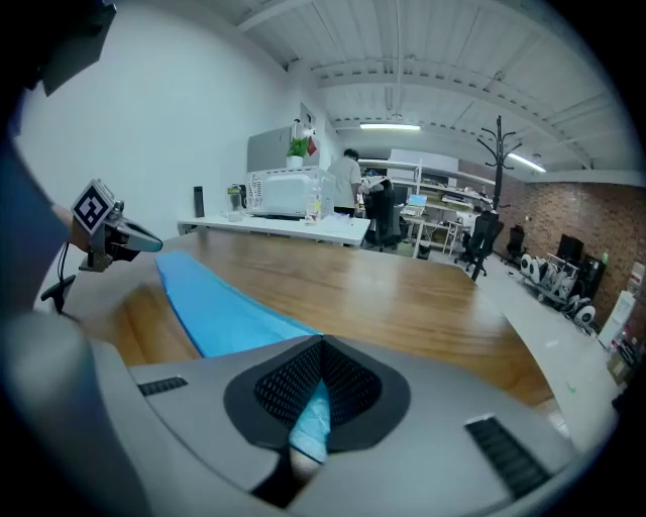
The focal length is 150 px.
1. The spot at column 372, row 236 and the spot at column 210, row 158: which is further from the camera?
the spot at column 372, row 236
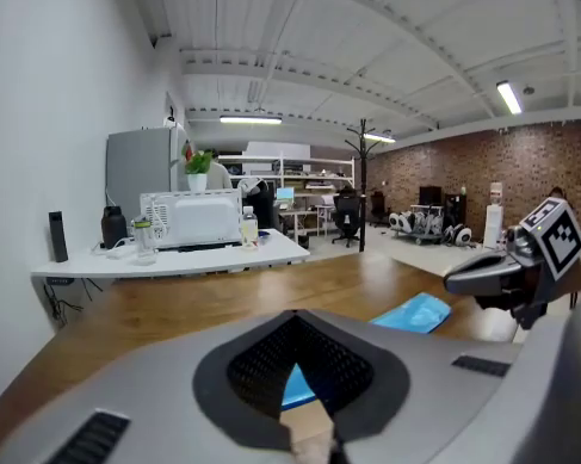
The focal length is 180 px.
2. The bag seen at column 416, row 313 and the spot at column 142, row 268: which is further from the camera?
the spot at column 142, row 268
